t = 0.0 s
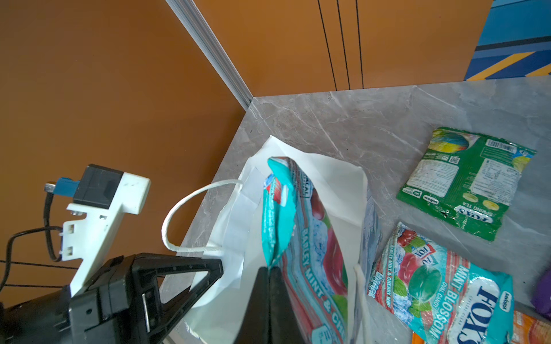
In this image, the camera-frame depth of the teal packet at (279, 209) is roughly 9.5 centimetres.
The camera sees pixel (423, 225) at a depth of 34.5 centimetres.
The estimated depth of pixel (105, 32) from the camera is 40.7 centimetres.
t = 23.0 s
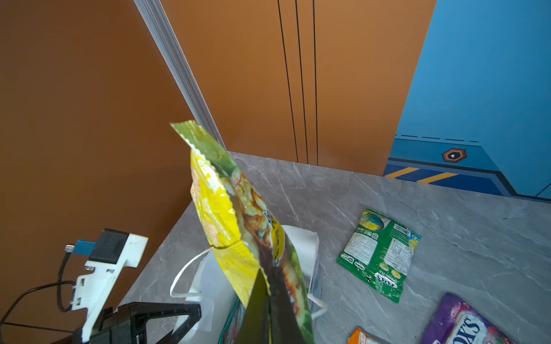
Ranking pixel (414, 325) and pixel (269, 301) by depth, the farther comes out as pixel (414, 325).
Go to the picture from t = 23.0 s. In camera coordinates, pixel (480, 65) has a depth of 34.8 centimetres.
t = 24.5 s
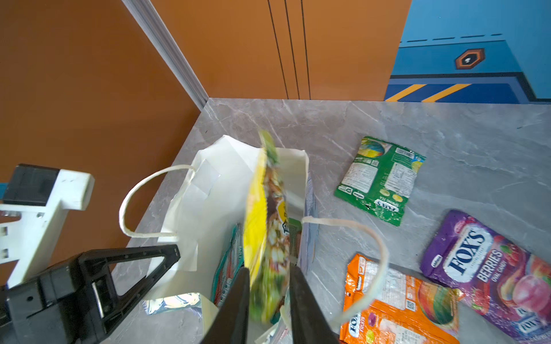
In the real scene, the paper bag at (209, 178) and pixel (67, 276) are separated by 15.3 centimetres, point to point.
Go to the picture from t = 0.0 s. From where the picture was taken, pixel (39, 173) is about 35.8 centimetres away.
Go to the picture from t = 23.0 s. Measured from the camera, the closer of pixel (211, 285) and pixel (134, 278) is pixel (211, 285).
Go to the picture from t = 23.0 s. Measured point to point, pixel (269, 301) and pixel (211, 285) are 25.1 centimetres apart.
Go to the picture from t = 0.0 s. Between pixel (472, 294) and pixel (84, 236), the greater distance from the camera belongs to pixel (472, 294).
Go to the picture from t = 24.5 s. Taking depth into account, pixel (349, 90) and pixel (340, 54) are 10.6 centimetres apart.
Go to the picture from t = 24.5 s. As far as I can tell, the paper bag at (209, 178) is 26.6 centimetres from the camera.
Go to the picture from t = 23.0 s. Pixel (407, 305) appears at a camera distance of 39.7 centimetres.
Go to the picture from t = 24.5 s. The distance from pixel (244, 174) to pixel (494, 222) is 45.9 centimetres.
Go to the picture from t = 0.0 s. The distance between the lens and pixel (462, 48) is 38.1 centimetres.
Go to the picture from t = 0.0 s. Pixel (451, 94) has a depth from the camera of 42.6 centimetres.
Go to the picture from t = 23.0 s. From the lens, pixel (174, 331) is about 22.6 centimetres away.
